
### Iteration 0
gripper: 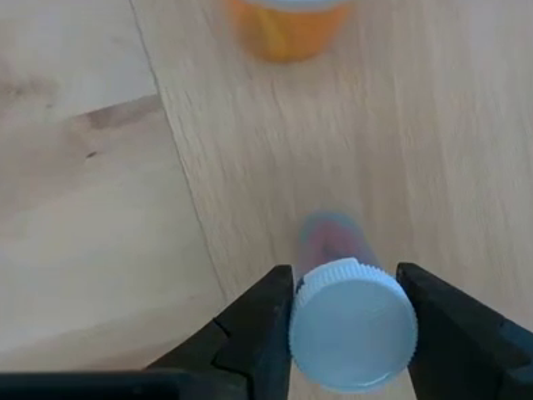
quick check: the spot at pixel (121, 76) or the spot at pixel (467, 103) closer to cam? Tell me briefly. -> The spot at pixel (467, 103) is closer.
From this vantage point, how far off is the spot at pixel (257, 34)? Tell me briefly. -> The camera is 0.130 metres from the spot at pixel (257, 34).
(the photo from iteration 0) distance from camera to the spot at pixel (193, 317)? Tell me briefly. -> Depth: 0.196 metres.

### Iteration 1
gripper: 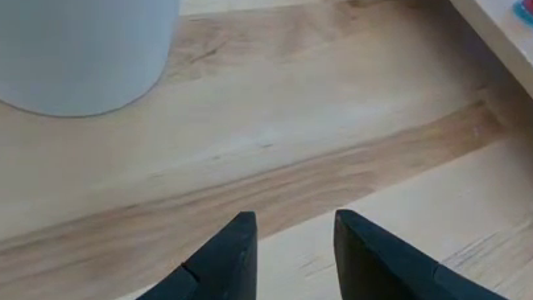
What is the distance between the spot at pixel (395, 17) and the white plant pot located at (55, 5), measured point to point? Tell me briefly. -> I'd say 0.236 metres.

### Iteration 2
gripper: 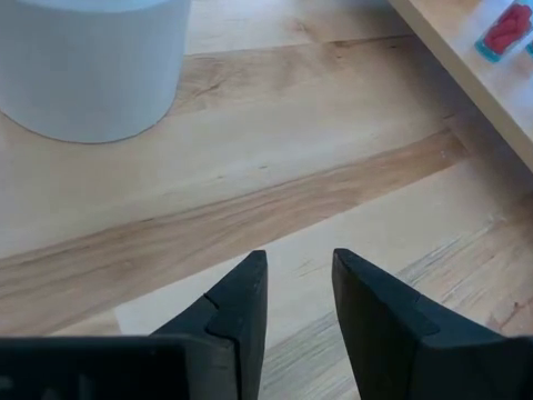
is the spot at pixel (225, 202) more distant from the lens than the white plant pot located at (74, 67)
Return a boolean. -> true

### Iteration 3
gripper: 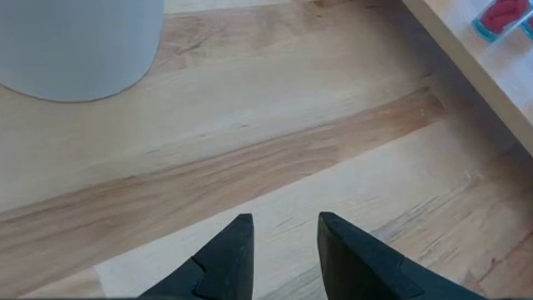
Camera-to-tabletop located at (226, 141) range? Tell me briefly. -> Around 0.187 metres.
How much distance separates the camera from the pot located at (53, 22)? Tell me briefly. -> Its depth is about 0.125 metres.
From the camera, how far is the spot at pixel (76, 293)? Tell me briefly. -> It's 0.129 metres away.

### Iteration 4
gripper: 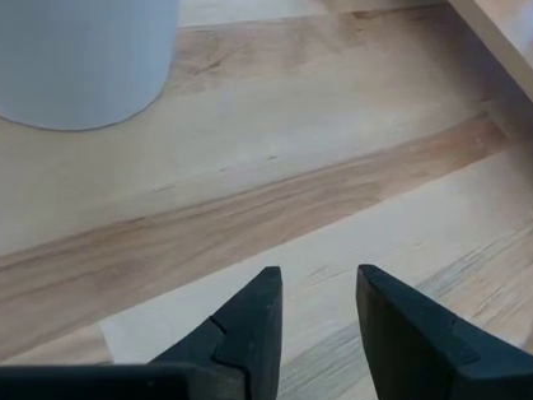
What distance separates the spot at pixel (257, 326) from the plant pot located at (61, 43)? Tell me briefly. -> About 0.113 metres, straight-line.
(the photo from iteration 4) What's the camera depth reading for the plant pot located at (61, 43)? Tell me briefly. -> I'd estimate 0.132 metres.
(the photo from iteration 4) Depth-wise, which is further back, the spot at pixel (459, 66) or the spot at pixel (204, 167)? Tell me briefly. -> The farther one is the spot at pixel (459, 66).
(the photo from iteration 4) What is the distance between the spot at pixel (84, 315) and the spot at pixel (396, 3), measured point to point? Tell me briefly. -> Close to 0.281 metres.
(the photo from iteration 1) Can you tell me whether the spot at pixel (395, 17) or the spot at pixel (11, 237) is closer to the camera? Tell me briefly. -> The spot at pixel (11, 237) is closer to the camera.
